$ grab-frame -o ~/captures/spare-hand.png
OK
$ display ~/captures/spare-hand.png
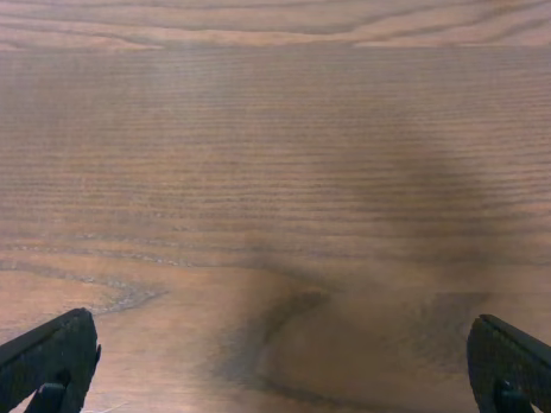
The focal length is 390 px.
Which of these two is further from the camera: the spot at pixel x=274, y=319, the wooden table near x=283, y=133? the wooden table near x=283, y=133
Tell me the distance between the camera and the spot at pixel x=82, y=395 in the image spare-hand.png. about 9.1 centimeters
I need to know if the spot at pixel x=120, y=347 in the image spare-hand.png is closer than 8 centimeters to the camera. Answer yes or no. no
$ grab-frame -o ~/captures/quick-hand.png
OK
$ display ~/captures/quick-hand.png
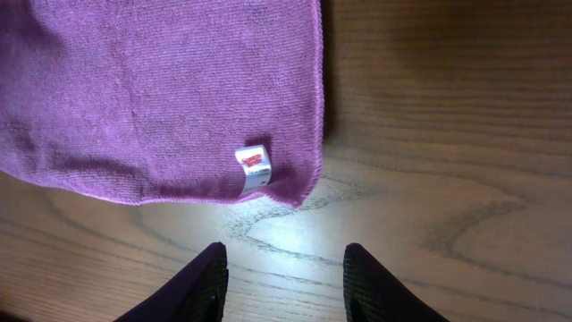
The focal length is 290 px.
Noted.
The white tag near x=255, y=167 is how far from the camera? about 19.4 centimeters
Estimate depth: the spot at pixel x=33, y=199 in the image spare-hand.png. about 21.9 centimeters
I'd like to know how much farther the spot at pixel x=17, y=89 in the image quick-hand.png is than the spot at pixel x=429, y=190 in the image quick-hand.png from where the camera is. about 4.9 centimeters
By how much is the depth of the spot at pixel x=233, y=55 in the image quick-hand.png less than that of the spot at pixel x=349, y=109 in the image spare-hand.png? 5.9 centimeters
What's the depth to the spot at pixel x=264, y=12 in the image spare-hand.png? about 29.5 centimeters
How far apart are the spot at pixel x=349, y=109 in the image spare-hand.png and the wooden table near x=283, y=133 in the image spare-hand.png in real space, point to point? about 4.7 centimeters
